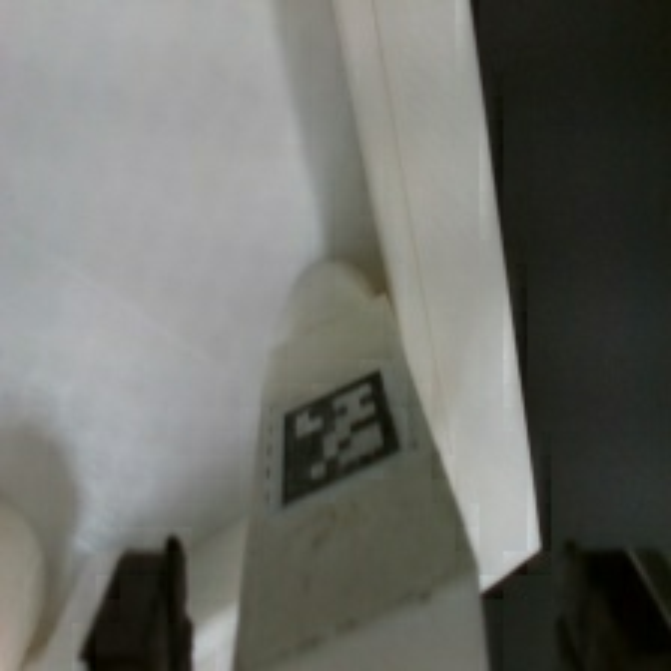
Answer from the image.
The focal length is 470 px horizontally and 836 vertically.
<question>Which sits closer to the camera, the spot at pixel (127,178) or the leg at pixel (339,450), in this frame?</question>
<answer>The nearer one is the leg at pixel (339,450).</answer>
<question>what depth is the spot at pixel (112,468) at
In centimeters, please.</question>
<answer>14.3 cm.</answer>
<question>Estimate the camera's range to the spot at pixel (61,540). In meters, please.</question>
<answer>Looks like 0.146 m.</answer>
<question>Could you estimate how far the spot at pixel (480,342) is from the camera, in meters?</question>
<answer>Looks like 0.117 m.</answer>
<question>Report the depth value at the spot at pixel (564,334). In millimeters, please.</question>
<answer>Approximately 151 mm.</answer>
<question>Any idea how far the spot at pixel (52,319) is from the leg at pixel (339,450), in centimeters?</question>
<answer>roughly 9.8 cm</answer>
